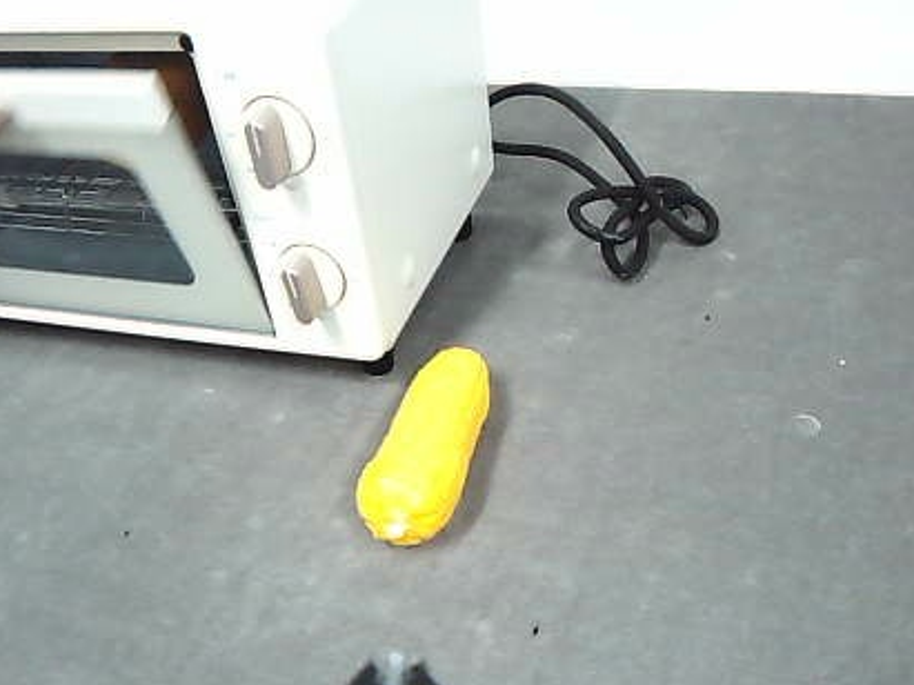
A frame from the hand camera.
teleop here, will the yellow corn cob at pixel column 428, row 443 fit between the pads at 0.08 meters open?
Yes.
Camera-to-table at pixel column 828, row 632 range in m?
0.406 meters.
